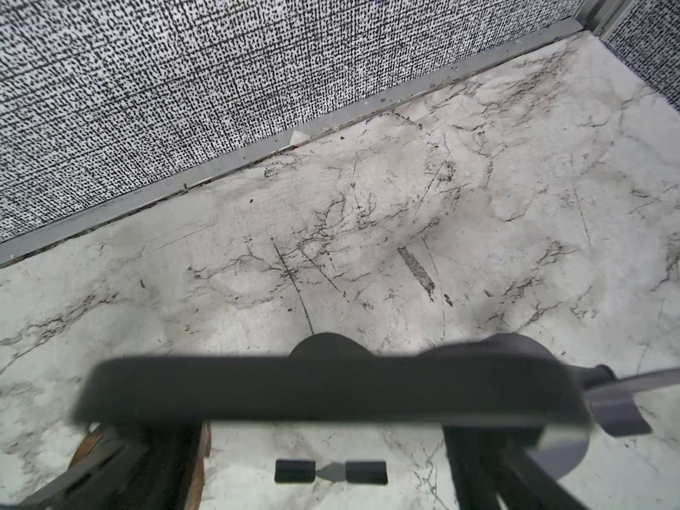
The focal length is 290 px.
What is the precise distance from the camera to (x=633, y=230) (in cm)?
24.8

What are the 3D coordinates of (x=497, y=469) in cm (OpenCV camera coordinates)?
(3.7, 4.8, 7.4)

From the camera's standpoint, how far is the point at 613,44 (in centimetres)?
36.7

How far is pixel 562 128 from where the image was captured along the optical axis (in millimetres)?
280

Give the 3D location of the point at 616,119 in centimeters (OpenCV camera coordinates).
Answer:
(25.6, -11.9, 28.3)

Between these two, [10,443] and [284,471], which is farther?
[10,443]

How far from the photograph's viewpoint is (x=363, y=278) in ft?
0.765

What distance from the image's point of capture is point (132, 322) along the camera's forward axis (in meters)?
0.219

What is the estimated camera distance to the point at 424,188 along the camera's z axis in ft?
0.850

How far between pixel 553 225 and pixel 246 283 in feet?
0.846

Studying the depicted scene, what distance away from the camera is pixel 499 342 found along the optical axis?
21.8 cm

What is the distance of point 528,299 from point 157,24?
331 millimetres

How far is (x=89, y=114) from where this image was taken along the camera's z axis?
0.693 feet

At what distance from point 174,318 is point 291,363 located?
19.8 cm

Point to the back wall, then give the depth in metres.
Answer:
[185,111], 0.243 metres

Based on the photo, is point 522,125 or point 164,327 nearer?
point 164,327

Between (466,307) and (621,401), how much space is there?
8.9cm
